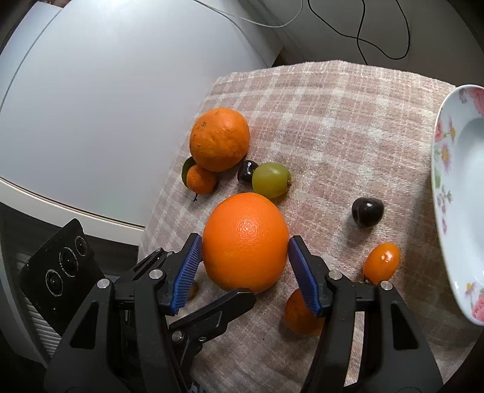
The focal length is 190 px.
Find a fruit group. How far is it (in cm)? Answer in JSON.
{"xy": [219, 137], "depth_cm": 17.8}
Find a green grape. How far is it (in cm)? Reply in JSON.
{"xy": [271, 178], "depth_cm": 15.3}
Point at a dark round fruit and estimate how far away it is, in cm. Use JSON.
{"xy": [367, 210], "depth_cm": 10.1}
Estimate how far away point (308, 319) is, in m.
0.090
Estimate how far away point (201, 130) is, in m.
0.187
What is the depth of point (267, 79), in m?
0.229
